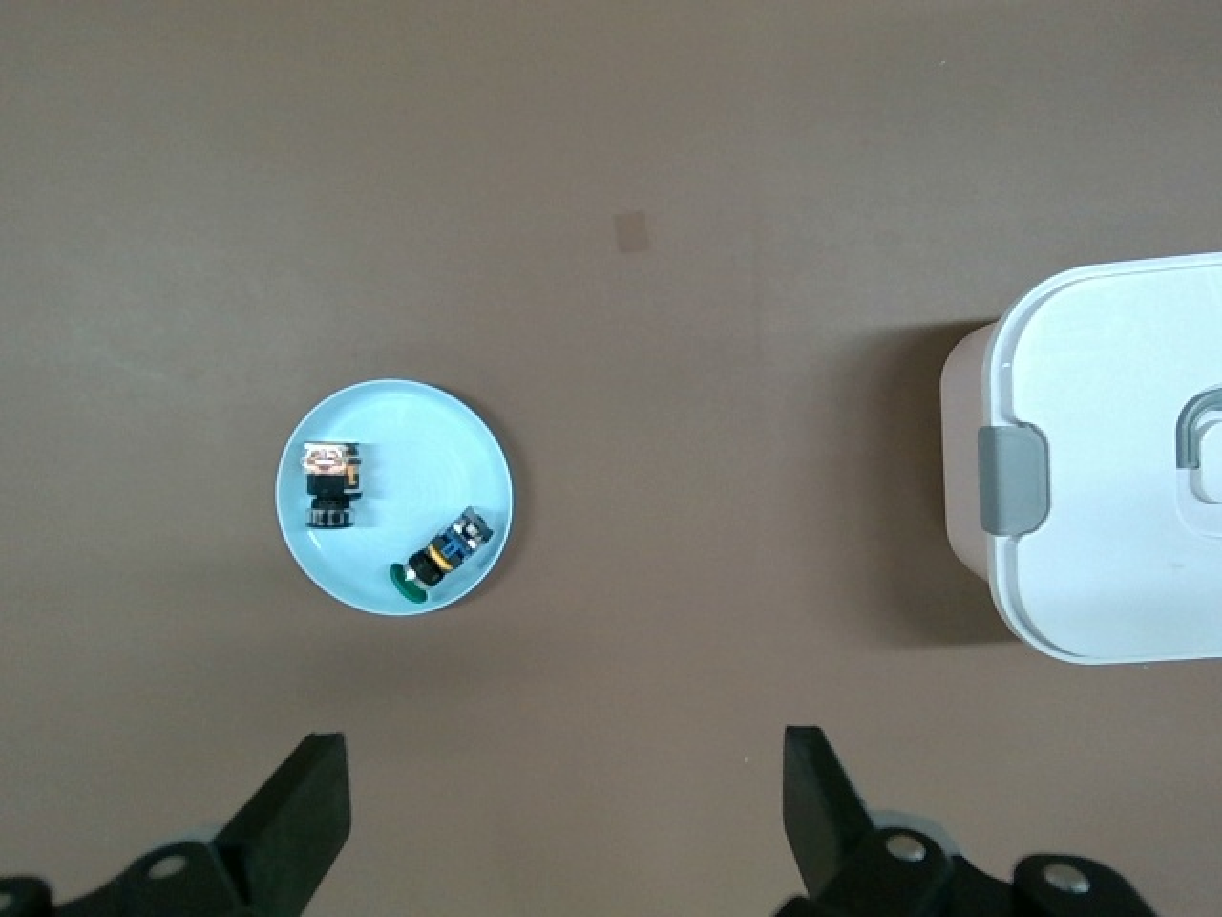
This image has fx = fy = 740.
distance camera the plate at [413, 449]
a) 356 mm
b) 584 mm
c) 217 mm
b) 584 mm
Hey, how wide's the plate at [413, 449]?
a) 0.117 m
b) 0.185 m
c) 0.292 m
b) 0.185 m
